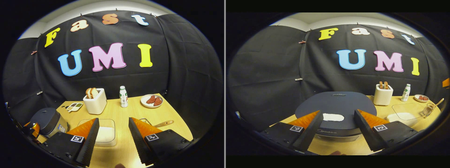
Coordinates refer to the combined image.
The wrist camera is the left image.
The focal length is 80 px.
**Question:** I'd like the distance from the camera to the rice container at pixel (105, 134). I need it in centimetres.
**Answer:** 33.2 centimetres

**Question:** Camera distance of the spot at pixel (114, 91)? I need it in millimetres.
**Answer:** 881 millimetres

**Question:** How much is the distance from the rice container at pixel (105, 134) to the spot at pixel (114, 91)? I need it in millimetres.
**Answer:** 598 millimetres

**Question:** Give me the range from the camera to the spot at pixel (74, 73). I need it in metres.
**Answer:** 0.787 metres

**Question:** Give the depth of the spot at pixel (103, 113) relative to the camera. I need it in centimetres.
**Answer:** 58.7 centimetres

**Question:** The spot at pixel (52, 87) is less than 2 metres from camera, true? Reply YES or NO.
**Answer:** YES

